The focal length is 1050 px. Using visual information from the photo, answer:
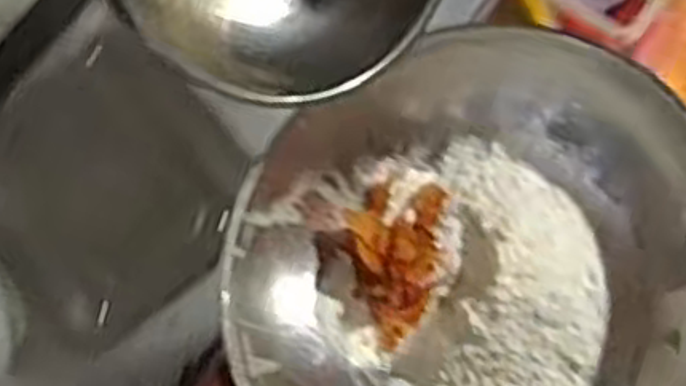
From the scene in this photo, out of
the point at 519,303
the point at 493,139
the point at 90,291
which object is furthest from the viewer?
the point at 90,291

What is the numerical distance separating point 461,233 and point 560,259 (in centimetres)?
4.0

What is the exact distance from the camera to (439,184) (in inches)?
17.48

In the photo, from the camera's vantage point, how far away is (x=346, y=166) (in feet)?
1.490

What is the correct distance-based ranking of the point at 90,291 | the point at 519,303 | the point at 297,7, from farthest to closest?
the point at 90,291 → the point at 519,303 → the point at 297,7

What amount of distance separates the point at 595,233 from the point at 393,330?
9.2 centimetres

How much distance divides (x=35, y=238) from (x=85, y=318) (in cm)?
7.2

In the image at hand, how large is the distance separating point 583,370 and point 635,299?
0.036m

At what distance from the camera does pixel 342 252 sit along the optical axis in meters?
0.447

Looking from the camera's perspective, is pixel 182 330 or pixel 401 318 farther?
pixel 182 330

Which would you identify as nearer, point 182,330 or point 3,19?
point 3,19

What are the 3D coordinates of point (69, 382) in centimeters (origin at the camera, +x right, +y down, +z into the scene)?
(-21.1, 14.7, 83.1)

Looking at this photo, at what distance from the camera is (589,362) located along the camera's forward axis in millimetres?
402

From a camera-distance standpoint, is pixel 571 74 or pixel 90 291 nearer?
pixel 571 74

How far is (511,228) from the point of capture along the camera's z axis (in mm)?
401

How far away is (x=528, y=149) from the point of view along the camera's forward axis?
43.9 centimetres

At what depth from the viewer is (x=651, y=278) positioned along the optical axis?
0.408 m

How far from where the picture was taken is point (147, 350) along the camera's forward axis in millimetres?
859

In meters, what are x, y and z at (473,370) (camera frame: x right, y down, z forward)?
(0.052, 0.071, 0.413)

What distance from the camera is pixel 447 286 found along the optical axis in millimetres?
413

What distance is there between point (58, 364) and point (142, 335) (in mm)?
68

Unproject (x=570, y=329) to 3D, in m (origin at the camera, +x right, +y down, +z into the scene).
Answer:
(0.088, 0.053, 0.403)

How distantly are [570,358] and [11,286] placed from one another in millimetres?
539
